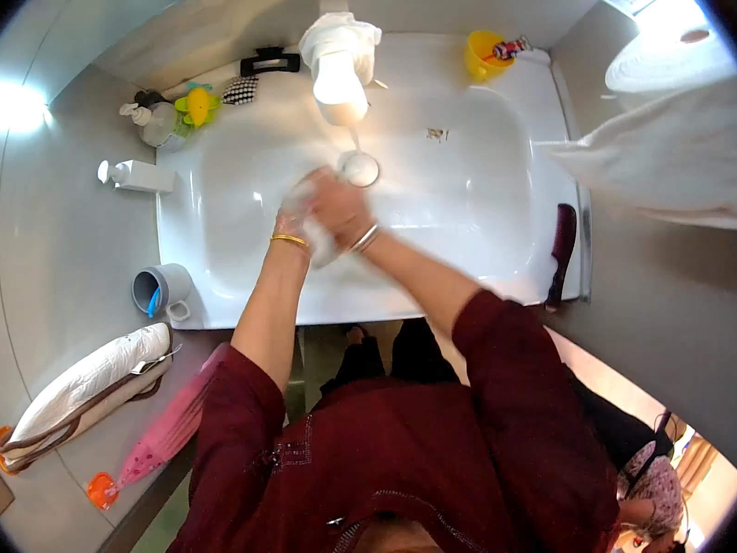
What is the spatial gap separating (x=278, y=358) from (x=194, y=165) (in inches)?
16.01

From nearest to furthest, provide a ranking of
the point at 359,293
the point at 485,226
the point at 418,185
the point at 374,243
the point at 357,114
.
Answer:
the point at 357,114, the point at 374,243, the point at 359,293, the point at 485,226, the point at 418,185

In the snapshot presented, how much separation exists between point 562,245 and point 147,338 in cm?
70.1

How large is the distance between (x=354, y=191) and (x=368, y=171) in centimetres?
21.9

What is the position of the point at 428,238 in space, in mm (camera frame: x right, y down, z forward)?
(116, -72, 537)

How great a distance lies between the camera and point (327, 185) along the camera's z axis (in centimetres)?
34.8

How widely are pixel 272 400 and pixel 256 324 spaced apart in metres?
0.096

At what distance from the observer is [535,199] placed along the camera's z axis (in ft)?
1.428

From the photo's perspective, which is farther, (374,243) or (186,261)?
(186,261)

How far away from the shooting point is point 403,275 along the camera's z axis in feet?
1.171

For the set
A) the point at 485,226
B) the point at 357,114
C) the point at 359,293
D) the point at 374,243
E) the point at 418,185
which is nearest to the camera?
the point at 357,114

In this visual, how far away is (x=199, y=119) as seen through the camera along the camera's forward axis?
1.275ft

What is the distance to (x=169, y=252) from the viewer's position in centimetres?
44.9

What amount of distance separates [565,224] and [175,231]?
0.723 metres

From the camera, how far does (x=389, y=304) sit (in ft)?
1.389

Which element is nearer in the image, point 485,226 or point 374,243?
point 374,243

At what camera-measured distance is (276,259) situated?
35.8 centimetres

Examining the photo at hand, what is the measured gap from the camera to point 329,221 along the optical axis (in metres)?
0.357

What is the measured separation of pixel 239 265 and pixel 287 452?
1.328 feet

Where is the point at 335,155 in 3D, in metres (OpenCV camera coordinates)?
(-0.067, -0.255, 0.558)

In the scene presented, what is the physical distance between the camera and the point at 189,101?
36.0 centimetres

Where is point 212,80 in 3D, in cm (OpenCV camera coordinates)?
(-30.4, -39.0, 39.7)
